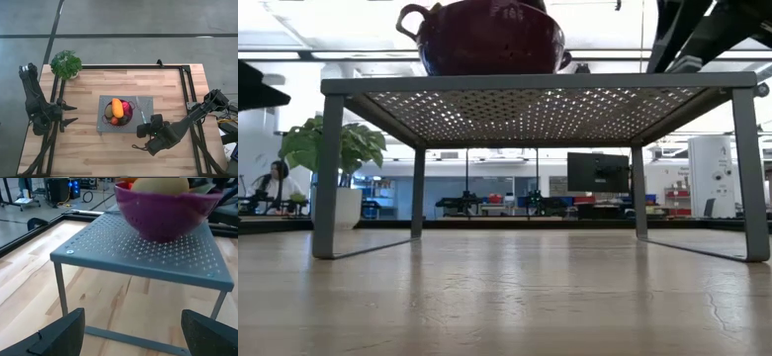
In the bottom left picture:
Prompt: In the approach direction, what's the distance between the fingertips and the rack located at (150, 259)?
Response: Looks like 0.146 metres.

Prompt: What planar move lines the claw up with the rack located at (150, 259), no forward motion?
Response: It needs 0.033 metres to the right and 0.002 metres up.

